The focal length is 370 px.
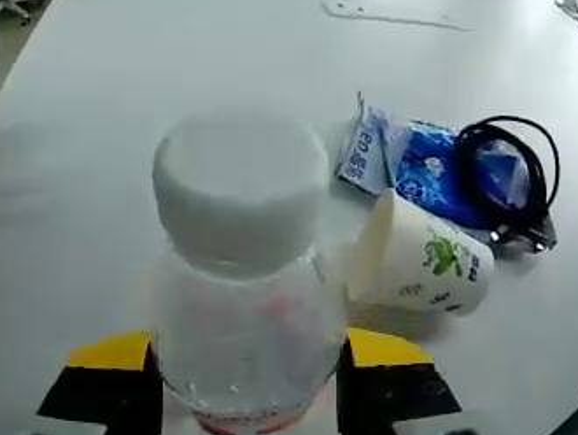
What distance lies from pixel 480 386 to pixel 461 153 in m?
0.19

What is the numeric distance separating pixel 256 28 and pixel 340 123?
0.654 feet

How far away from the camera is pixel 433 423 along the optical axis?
0.207 ft

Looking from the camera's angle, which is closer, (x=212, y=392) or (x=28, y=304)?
(x=212, y=392)

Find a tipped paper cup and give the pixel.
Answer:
(424, 262)

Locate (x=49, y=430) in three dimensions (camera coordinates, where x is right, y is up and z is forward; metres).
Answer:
(-0.046, -0.045, 0.054)

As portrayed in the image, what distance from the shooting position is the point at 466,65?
0.47m

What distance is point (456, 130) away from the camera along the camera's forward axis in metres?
0.37

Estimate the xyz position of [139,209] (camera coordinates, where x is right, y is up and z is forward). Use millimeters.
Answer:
(-111, 4, 259)

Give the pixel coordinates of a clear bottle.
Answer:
(244, 281)

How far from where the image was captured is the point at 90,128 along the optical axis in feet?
0.97

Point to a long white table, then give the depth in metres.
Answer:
(204, 35), 0.410 metres

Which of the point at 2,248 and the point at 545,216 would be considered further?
the point at 545,216

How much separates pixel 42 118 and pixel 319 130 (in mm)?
273

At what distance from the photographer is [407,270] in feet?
0.66

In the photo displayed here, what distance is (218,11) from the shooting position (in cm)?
45.5

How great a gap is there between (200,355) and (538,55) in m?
0.82

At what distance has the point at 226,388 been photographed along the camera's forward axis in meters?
0.09

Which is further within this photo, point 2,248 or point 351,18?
point 351,18

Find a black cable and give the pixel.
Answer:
(517, 185)

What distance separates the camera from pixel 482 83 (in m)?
0.45

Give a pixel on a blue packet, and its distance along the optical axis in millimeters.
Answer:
(412,162), 296 millimeters
